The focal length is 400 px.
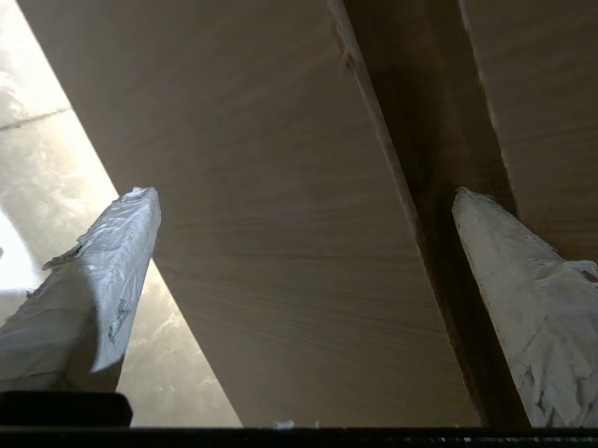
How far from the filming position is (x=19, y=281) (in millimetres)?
390

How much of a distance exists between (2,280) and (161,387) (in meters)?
0.226

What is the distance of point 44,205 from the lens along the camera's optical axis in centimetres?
40.3

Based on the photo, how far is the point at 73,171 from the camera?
422 millimetres

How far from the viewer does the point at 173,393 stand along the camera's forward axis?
50.9cm

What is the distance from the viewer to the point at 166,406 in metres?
0.503

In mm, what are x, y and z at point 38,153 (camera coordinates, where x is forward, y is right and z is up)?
(402, -271, 74)

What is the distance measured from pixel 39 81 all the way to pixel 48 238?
166mm

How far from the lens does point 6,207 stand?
382 mm

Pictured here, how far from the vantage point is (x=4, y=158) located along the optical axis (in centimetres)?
38.2

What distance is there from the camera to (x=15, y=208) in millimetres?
387

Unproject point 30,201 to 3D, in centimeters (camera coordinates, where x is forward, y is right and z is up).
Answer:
(39.5, -27.6, 2.3)

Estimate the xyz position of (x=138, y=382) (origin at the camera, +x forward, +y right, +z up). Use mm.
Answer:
(483, -199, -196)

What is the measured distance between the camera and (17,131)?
39.0cm
